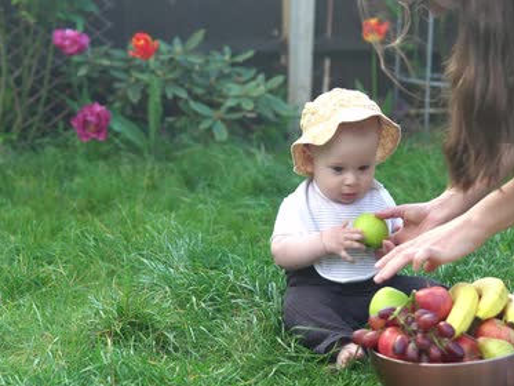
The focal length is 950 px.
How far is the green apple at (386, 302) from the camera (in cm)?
252.3
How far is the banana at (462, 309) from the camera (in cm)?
235.9
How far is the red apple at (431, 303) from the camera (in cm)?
237.9
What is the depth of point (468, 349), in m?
2.309
